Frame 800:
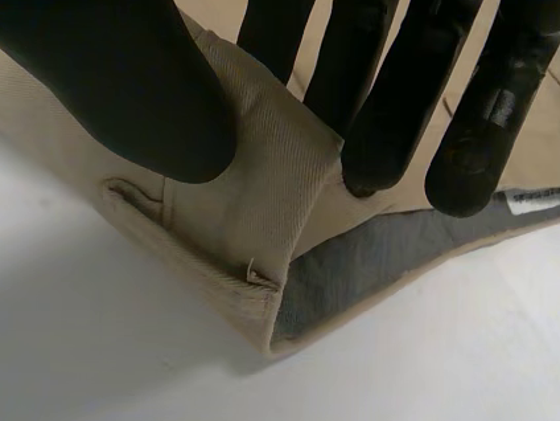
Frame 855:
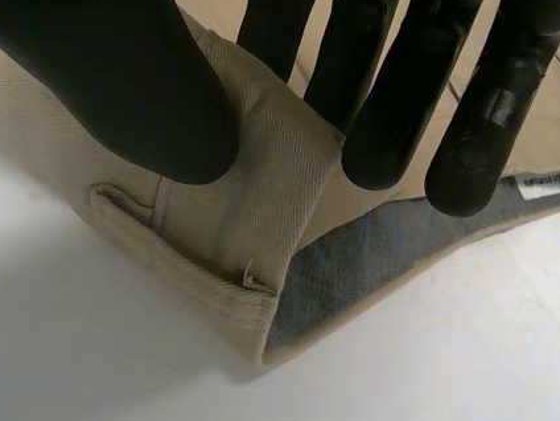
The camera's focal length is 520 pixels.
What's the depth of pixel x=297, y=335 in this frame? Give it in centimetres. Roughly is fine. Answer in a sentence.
From where the picture was taken, pixel x=297, y=335 is about 17 centimeters away.
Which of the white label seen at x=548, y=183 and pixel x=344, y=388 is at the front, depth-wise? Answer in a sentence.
Looking at the white label seen at x=548, y=183 and pixel x=344, y=388, what sits nearer the lens is pixel x=344, y=388.
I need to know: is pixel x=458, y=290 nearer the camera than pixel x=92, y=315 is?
No
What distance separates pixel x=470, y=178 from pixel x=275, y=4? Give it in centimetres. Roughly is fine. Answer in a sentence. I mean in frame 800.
Taking depth into account, pixel x=470, y=178 and pixel x=275, y=4 are 8 centimeters apart.
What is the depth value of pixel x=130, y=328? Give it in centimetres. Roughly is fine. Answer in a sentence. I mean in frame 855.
Pixel x=130, y=328 lies at roughly 15 centimeters from the camera.
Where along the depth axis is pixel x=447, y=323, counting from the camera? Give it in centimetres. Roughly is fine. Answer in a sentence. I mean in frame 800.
The range from the camera to pixel x=447, y=323 is 22 centimeters.
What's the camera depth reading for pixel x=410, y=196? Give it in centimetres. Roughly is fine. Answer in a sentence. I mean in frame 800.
Along the camera's viewing axis, pixel x=410, y=196 is 24 centimeters out.
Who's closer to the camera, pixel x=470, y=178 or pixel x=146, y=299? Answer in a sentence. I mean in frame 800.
Between pixel x=470, y=178 and pixel x=146, y=299, the one that comes first in depth is pixel x=470, y=178.
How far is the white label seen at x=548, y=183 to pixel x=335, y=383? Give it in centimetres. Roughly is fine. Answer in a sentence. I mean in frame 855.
The actual distance between the white label seen at x=548, y=183 and pixel x=335, y=383 is close to 19 centimeters.
